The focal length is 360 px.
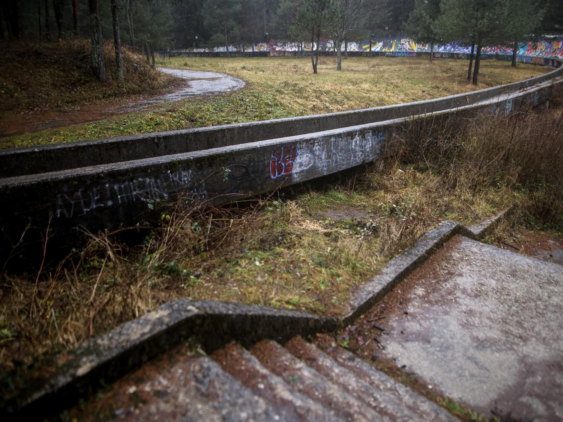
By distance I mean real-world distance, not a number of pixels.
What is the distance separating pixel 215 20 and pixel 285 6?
30.9ft

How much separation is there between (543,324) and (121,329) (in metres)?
3.65

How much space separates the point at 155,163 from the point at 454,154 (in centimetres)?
620

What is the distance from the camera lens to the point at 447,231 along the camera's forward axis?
4.67 m

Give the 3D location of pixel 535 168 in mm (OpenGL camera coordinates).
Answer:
(5262, 872, -7333)

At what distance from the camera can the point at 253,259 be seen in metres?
3.80

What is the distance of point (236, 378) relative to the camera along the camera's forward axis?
81.2 inches

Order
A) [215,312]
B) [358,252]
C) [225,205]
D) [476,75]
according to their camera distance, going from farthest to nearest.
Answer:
[476,75], [225,205], [358,252], [215,312]

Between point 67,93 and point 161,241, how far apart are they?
948cm

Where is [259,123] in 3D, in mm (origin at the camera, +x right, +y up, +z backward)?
(-470, 1880, -7748)

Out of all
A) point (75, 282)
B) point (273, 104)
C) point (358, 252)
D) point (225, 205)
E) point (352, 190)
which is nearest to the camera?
point (75, 282)

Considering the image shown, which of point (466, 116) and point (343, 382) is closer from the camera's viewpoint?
point (343, 382)

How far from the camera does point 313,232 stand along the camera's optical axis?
4.75 meters

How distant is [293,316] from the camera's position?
282 centimetres

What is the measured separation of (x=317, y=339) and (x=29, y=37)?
74.9 feet

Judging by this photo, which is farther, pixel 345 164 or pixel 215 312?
pixel 345 164

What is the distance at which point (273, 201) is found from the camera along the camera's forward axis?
5469 millimetres

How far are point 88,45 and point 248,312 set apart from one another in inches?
593

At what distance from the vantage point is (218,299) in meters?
2.94

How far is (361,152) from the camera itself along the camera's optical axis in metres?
7.32

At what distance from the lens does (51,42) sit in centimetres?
1442

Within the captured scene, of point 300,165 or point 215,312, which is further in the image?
point 300,165

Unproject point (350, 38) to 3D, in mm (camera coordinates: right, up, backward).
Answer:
(6637, 16422, -34132)
